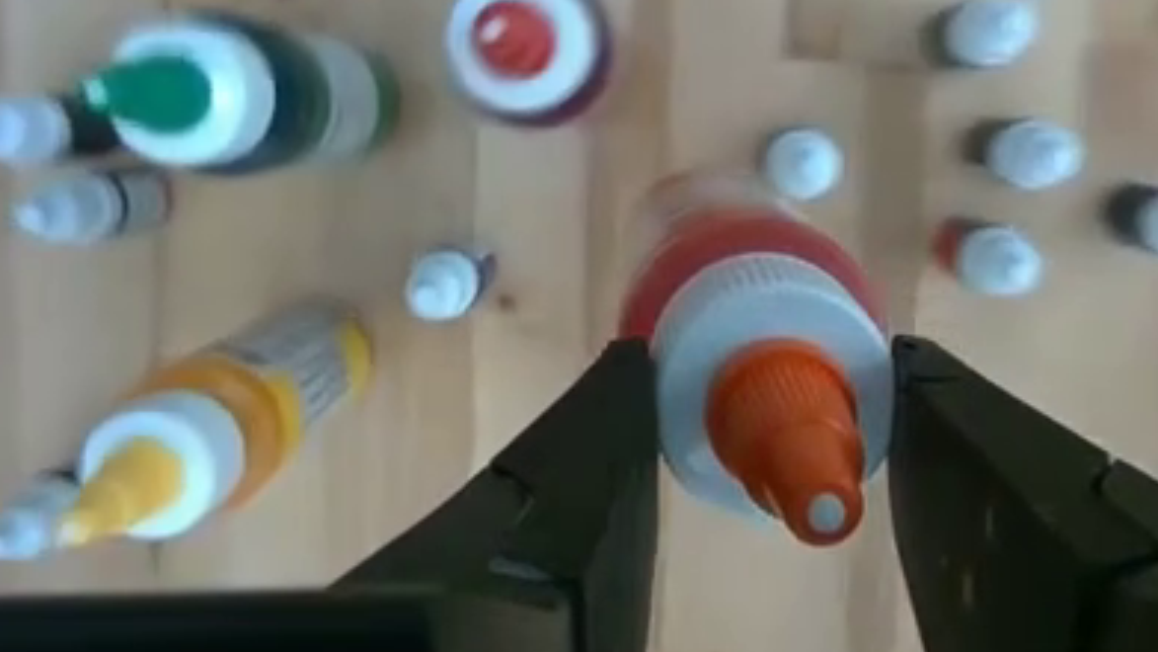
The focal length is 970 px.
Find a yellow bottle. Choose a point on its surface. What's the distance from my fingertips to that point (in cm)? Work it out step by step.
Where the fingertips would meet: at (788, 395), depth ≈ 10.9 cm
Yellow bottle: at (205, 431), depth ≈ 19.3 cm
Forward = object depth - fingertip depth = 19.3 - 10.9 = 8.4 cm
Right of the fingertips ≈ -10.9 cm
Down from the fingertips ≈ 2.2 cm
Distance = sqrt(forward^2 + right^2 + down^2) = sqrt(8.4^2 + (-10.9)^2 + 2.2^2) = 13.9 cm
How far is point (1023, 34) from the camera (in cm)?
23.9
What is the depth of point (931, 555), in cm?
9.4
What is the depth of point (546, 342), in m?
0.28
